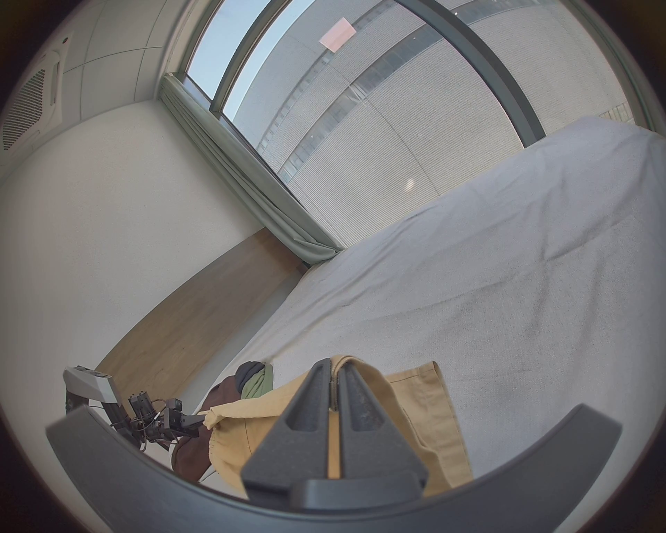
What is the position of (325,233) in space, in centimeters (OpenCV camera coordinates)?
(-4.6, -21.8, 115.2)

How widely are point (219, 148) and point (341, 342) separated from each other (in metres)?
1.455

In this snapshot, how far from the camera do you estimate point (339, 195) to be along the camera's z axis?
42.09 inches

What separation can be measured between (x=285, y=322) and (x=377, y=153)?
95.2 centimetres

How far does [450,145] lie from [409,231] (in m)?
0.528

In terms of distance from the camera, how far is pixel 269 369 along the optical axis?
467 millimetres

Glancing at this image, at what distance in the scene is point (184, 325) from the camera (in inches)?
28.53

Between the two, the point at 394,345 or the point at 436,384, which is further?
the point at 394,345

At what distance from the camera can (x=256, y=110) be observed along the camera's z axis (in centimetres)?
95.0

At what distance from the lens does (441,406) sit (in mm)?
146

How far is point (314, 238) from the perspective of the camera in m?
1.185

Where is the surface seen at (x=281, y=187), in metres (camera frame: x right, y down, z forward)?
(-0.323, -0.504, 1.056)

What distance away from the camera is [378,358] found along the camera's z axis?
0.277 metres

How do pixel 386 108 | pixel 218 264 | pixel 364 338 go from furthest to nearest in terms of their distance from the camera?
pixel 218 264, pixel 386 108, pixel 364 338

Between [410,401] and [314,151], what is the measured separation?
1.203 m

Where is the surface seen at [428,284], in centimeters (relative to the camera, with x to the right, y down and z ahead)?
(20.0, 3.5, 34.4)

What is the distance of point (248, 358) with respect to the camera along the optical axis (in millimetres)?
652

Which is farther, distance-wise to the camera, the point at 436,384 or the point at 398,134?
the point at 398,134

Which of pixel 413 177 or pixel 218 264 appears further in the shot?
pixel 218 264

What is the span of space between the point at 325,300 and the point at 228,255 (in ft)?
2.443

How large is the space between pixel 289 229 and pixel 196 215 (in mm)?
640

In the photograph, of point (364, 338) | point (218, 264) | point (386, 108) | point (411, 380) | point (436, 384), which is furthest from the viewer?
point (218, 264)

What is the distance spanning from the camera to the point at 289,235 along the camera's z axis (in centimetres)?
117.3
